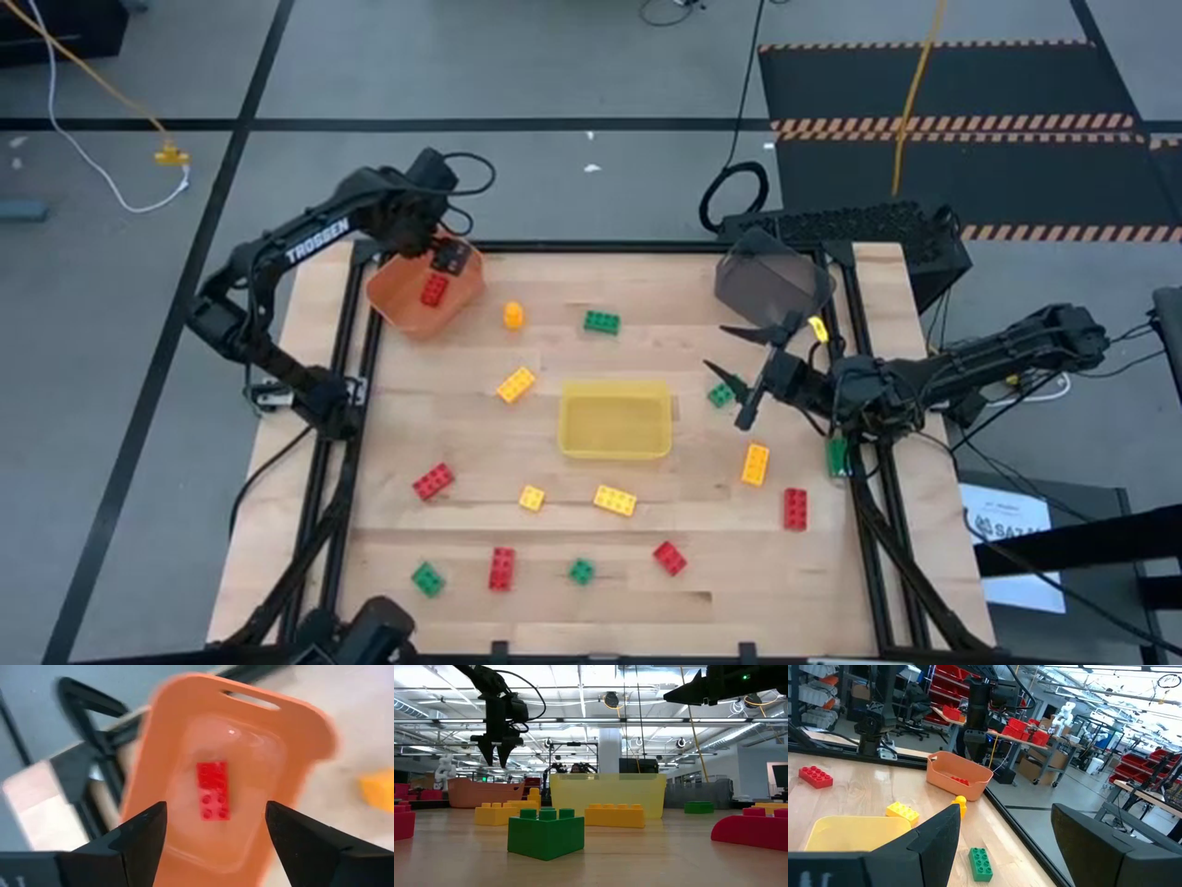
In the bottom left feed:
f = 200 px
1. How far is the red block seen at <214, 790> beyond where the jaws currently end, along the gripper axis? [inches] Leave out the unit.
3.7
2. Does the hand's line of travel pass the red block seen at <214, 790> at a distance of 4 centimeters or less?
yes
